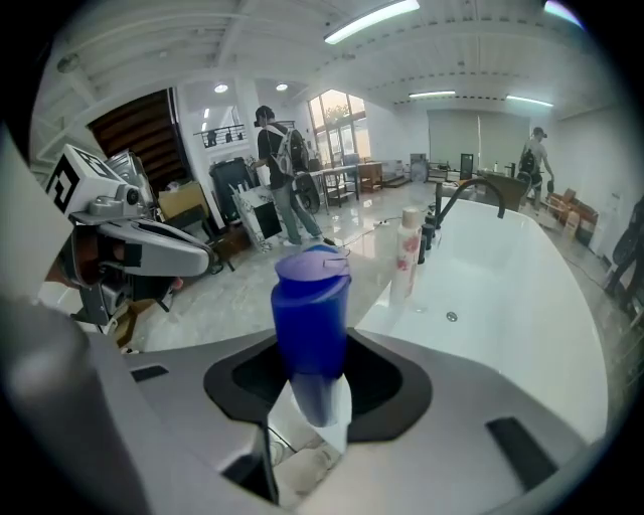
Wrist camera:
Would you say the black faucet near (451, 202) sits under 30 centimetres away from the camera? no
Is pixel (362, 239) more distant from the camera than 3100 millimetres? no
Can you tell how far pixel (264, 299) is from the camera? 125.8 centimetres
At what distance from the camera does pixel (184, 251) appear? 9.9 centimetres
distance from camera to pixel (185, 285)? 162.3 centimetres
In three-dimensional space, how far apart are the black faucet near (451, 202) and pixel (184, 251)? 76.7 centimetres
